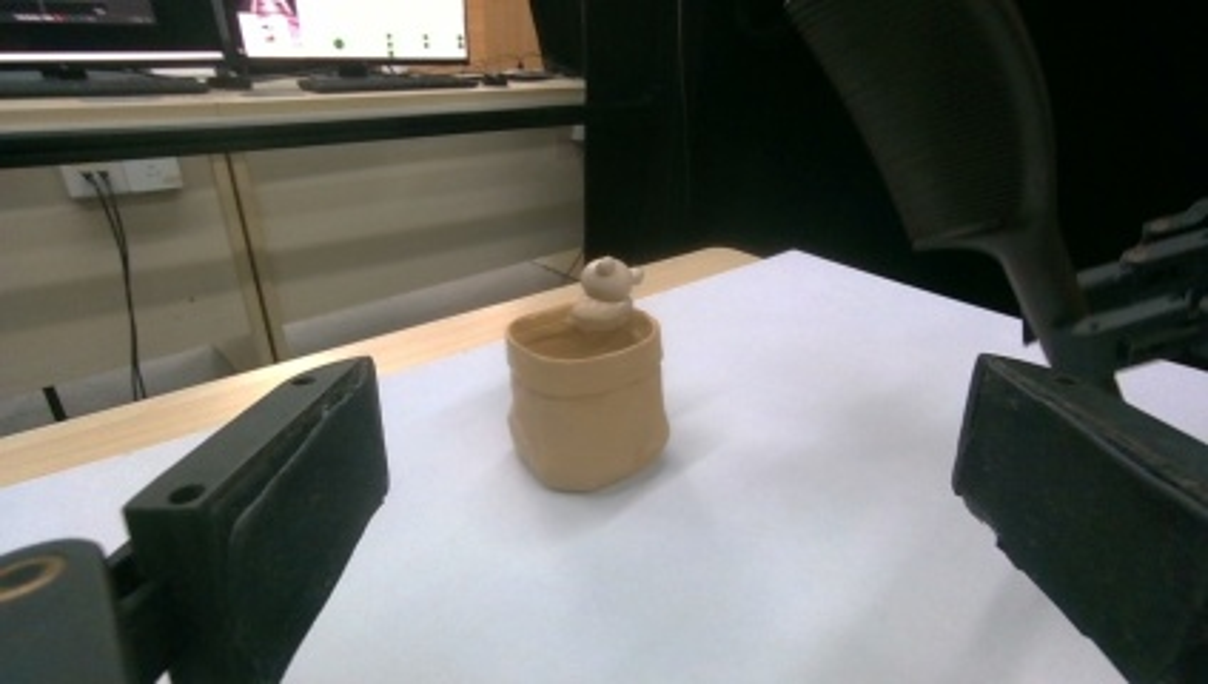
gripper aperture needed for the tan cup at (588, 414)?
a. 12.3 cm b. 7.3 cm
b.
